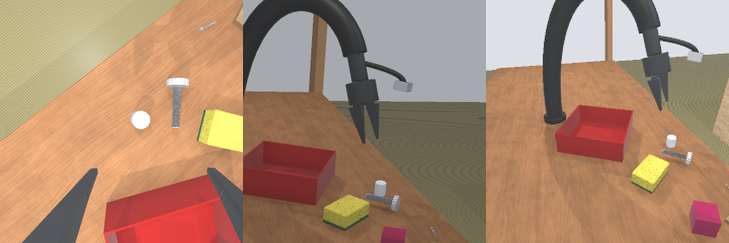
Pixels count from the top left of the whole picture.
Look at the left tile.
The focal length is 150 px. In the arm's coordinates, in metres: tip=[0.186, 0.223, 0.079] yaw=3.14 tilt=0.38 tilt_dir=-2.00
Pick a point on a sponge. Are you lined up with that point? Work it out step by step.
Sponge: pixel (228, 131)
Where the gripper would land: (135, 140)
Offset right in the image ≈ 0.165 m
Offset up in the image ≈ 0.018 m
Image right, in the arm's axes = (cos(yaw), sin(yaw)) = (cos(3.14), sin(3.14)) = (-1.000, 0.002)
Image up, in the arm's axes = (-sin(yaw), cos(yaw)) = (-0.002, -1.000)
Move = offset right * image right + offset up * image up = 0.165 * (-1.000, 0.002) + 0.018 * (-0.002, -1.000) = (-0.165, -0.018) m
Target = tip + move = (0.186, 0.223) + (-0.165, -0.018) = (0.021, 0.205) m
Distance to move = sqrt((-0.165)^2 + (-0.018)^2) = 0.166 m
Lined up (within 0.02 m)? 0.166 >= 0.02, so no
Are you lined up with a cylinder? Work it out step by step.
Cylinder: pixel (139, 120)
Where the gripper would land: (135, 140)
Offset right in the image ≈ 0.005 m
Offset up in the image ≈ 0.042 m
Image right, in the arm's axes = (cos(yaw), sin(yaw)) = (cos(3.14), sin(3.14)) = (-1.000, 0.002)
Image up, in the arm's axes = (-sin(yaw), cos(yaw)) = (-0.002, -1.000)
Move = offset right * image right + offset up * image up = 0.005 * (-1.000, 0.002) + 0.042 * (-0.002, -1.000) = (-0.005, -0.042) m
Target = tip + move = (0.186, 0.223) + (-0.005, -0.042) = (0.181, 0.181) m
Distance to move = sqrt((-0.005)^2 + (-0.042)^2) = 0.042 m
Lined up (within 0.02 m)? 0.042 >= 0.02, so no
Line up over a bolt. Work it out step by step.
Bolt: pixel (176, 97)
Where the gripper would land: (135, 140)
Offset right in the image ≈ 0.072 m
Offset up in the image ≈ 0.080 m
Image right, in the arm's axes = (cos(yaw), sin(yaw)) = (cos(3.14), sin(3.14)) = (-1.000, 0.002)
Image up, in the arm's axes = (-sin(yaw), cos(yaw)) = (-0.002, -1.000)
Move = offset right * image right + offset up * image up = 0.072 * (-1.000, 0.002) + 0.080 * (-0.002, -1.000) = (-0.072, -0.080) m
Target = tip + move = (0.186, 0.223) + (-0.072, -0.080) = (0.114, 0.143) m
Distance to move = sqrt((-0.072)^2 + (-0.080)^2) = 0.108 m
Lined up before moving (within 0.02 m)? 0.108 >= 0.02, so no
